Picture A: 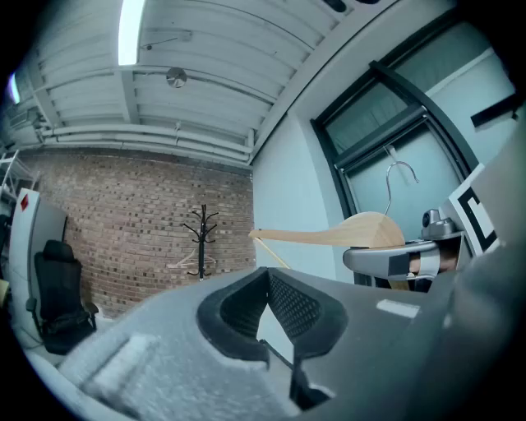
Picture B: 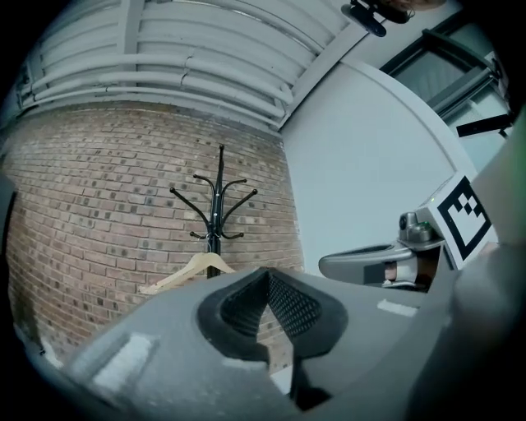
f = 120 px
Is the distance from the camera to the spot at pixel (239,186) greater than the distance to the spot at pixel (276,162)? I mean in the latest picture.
No
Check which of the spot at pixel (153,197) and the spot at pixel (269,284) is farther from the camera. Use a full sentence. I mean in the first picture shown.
Of the spot at pixel (153,197) and the spot at pixel (269,284), the camera is farther from the spot at pixel (153,197).
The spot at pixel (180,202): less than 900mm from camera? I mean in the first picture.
No
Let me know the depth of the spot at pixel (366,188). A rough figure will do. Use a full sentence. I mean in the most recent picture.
The distance from the camera to the spot at pixel (366,188) comes out to 595mm.
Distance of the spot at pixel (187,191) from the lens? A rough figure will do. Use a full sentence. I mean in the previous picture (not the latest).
The z-distance from the camera to the spot at pixel (187,191) is 1378mm.
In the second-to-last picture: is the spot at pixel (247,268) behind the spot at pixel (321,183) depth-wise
Yes
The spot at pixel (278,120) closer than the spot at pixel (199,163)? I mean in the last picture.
No
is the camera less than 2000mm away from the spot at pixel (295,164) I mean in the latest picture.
Yes
